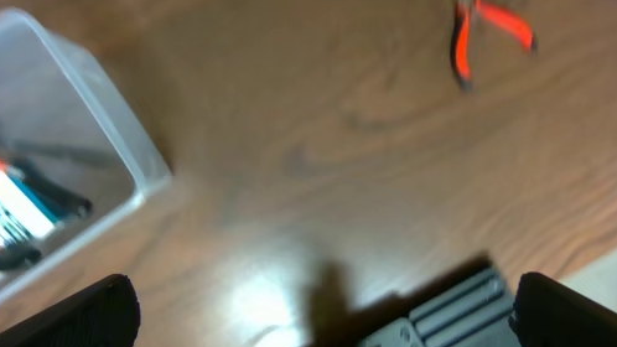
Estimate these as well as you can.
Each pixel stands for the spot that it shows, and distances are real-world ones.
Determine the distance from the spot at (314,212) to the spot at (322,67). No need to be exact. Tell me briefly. Approximately 15 cm.
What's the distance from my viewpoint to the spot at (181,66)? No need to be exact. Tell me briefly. The depth is 41 cm.
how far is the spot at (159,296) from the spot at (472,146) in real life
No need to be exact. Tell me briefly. Close to 37 cm.
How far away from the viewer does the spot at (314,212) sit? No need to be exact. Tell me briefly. I'd estimate 42 cm.
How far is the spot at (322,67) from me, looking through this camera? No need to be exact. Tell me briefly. About 41 cm from the camera.
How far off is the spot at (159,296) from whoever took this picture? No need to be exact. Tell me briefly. 44 cm from the camera.
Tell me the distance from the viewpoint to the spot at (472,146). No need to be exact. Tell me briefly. I'd say 41 cm.
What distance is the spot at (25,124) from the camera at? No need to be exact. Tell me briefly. Depth: 42 cm.
